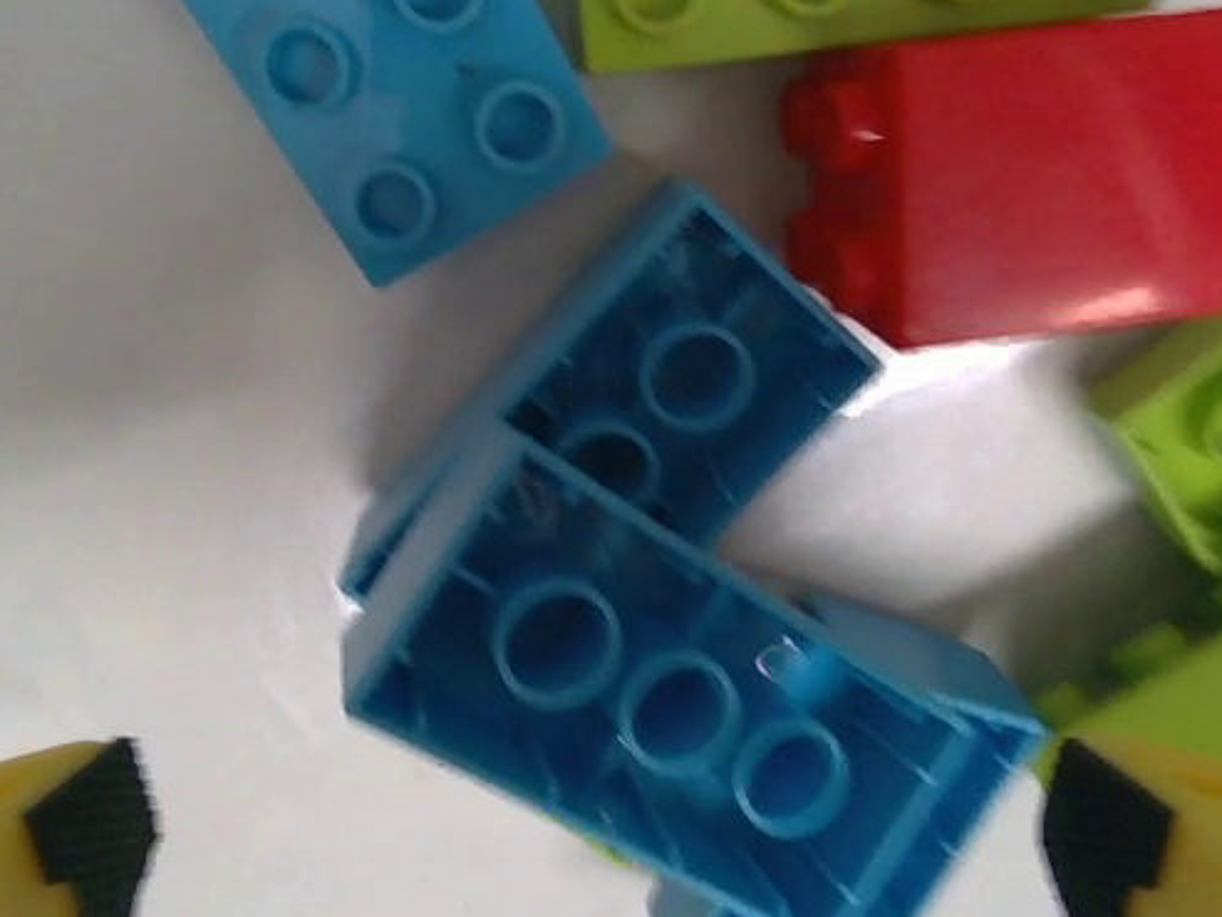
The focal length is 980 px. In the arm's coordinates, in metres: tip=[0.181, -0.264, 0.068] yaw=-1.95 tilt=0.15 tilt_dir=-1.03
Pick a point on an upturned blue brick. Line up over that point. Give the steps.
Upturned blue brick: at (685, 737)
Going straight down, the gripper lands at: (581, 723)
Offset right in the picture: about 0.012 m
Offset up in the picture: about -0.003 m
Picture right, in the arm's axes = (cos(yaw), sin(yaw)) = (cos(-1.95), sin(-1.95)) = (-0.370, -0.929)
Picture up, in the arm's axes = (-sin(yaw), cos(yaw)) = (0.929, -0.370)
Move = offset right * picture right + offset up * picture up = 0.012 * (-0.370, -0.929) + (-0.003) * (0.929, -0.370) = (-0.007, -0.010) m
Target = tip + move = (0.181, -0.264) + (-0.007, -0.010) = (0.174, -0.274) m
Distance to move = sqrt((-0.007)^2 + (-0.010)^2) = 0.012 m
Lined up already (within 0.02 m)? 0.012 < 0.02, so yes
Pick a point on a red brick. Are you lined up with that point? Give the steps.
Red brick: at (1044, 179)
Going straight down, the gripper lands at: (581, 723)
Offset right in the picture: about 0.049 m
Offset up in the picture: about 0.054 m
Picture right, in the arm's axes = (cos(yaw), sin(yaw)) = (cos(-1.95), sin(-1.95)) = (-0.370, -0.929)
Picture up, in the arm's axes = (-sin(yaw), cos(yaw)) = (0.929, -0.370)
Move = offset right * picture right + offset up * picture up = 0.049 * (-0.370, -0.929) + 0.054 * (0.929, -0.370) = (0.032, -0.066) m
Target = tip + move = (0.181, -0.264) + (0.032, -0.066) = (0.213, -0.330) m
Distance to move = sqrt(0.032^2 + (-0.066)^2) = 0.073 m
Lined up (within 0.02 m)? 0.073 >= 0.02, so no
